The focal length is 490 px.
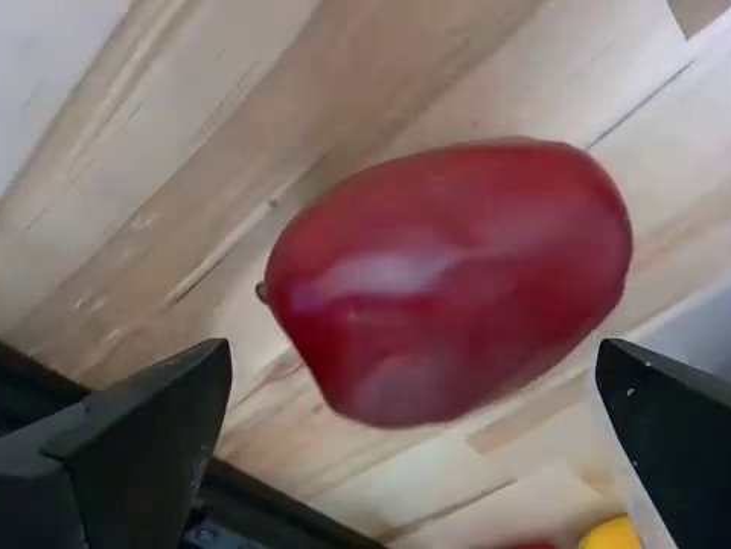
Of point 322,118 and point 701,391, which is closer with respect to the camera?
point 701,391

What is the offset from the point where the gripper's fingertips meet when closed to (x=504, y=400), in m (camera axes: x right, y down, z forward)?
(0.045, 0.031, 0.090)

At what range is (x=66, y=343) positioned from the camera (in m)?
0.180

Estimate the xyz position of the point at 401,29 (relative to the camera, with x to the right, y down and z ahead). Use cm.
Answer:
(0.9, -6.1, 12.2)

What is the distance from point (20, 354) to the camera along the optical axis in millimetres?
178

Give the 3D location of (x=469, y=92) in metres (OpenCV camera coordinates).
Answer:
(0.028, -0.049, 0.131)

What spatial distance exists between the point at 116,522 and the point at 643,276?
0.546ft

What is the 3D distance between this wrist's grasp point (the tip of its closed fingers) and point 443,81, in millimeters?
74

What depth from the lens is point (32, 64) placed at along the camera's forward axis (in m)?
0.125

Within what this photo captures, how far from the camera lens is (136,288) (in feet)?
0.546

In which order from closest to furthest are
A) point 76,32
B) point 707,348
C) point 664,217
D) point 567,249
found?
point 567,249 < point 76,32 < point 664,217 < point 707,348

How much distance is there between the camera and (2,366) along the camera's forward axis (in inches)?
6.68

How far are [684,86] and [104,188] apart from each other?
0.165 meters

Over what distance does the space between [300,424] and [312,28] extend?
5.97 inches

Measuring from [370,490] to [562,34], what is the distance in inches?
7.98

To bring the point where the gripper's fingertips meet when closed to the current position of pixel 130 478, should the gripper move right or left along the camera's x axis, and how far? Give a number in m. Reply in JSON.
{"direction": "left", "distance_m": 0.046}

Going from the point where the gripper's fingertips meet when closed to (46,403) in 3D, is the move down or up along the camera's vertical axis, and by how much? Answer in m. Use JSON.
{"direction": "down", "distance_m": 0.025}

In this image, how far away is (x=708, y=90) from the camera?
0.132 meters

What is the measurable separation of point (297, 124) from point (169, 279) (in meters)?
0.069

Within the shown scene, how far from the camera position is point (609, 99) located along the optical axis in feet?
0.436

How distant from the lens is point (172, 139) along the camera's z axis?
0.137 m

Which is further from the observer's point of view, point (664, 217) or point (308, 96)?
point (664, 217)

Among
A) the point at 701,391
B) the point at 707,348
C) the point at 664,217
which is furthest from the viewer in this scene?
the point at 707,348

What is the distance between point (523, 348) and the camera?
107mm

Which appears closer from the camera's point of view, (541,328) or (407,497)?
(541,328)

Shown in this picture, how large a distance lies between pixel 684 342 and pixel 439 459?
0.112 meters

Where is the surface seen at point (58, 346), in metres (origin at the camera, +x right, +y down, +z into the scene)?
(-0.112, 0.026, 0.180)
